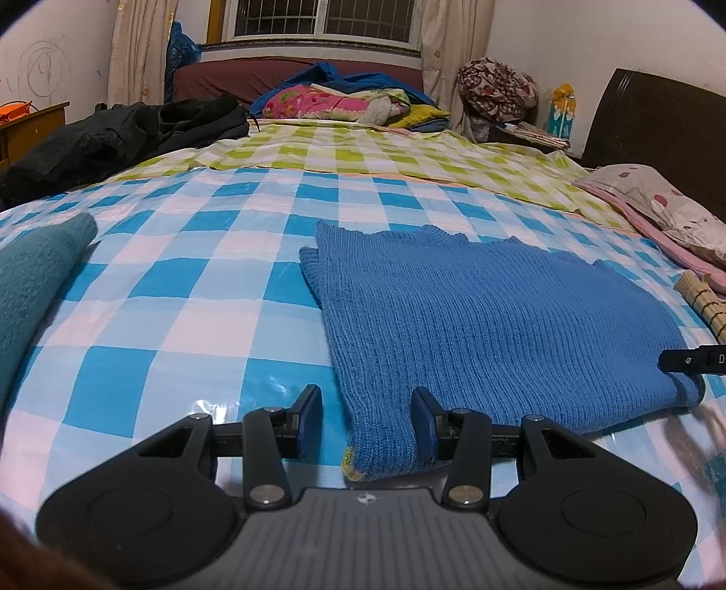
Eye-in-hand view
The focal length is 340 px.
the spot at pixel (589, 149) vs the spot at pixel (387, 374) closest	spot at pixel (387, 374)
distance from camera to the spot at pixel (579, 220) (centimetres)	58.6
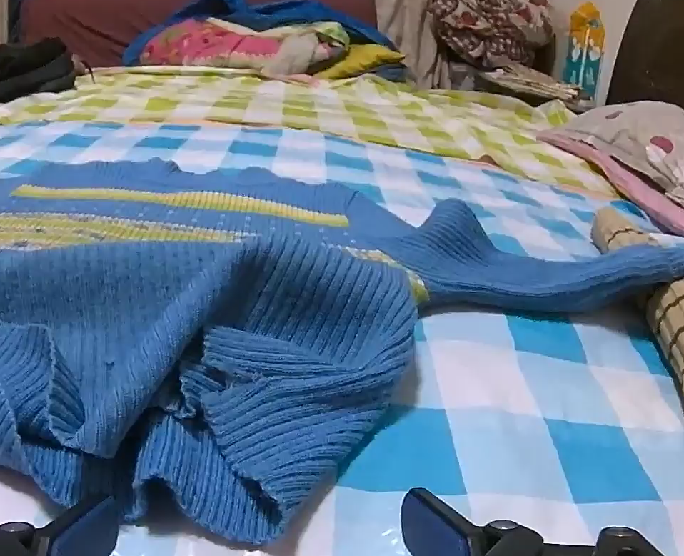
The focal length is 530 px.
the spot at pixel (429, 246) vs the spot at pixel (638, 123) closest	spot at pixel (429, 246)
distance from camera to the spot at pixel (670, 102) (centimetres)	115.6
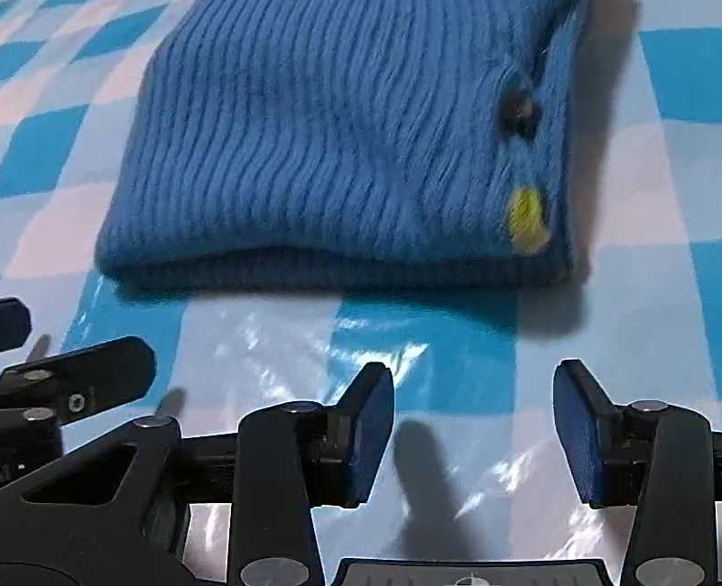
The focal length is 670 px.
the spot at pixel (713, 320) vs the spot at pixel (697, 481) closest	spot at pixel (697, 481)
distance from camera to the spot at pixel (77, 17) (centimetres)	44.4
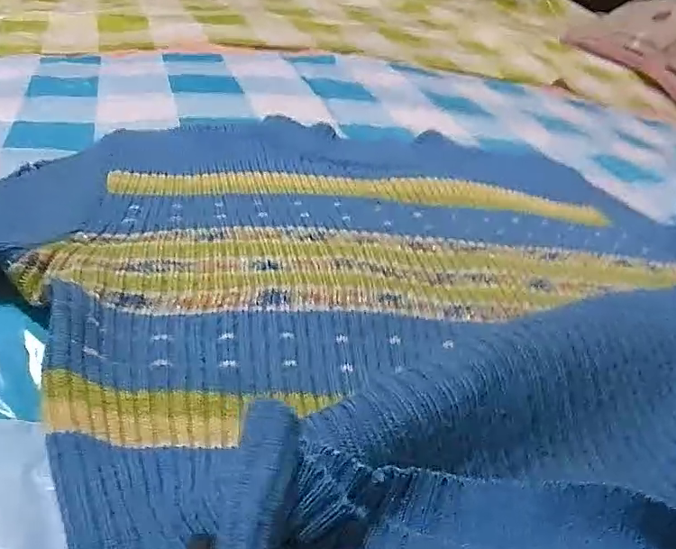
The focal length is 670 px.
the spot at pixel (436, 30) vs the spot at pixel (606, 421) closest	spot at pixel (606, 421)
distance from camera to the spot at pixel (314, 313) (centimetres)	24.8
